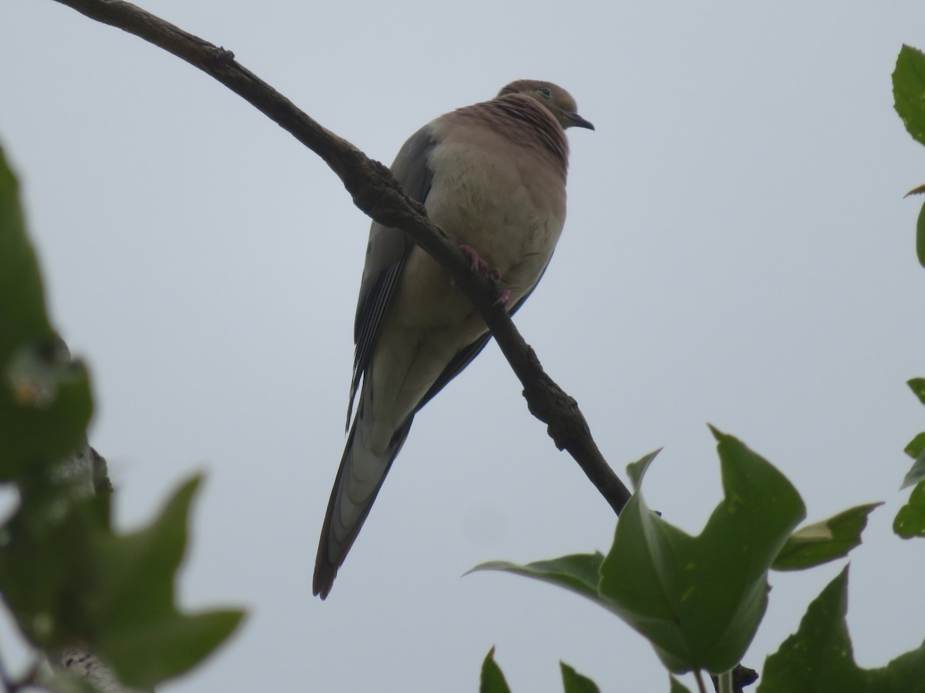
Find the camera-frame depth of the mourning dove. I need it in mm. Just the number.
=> 700
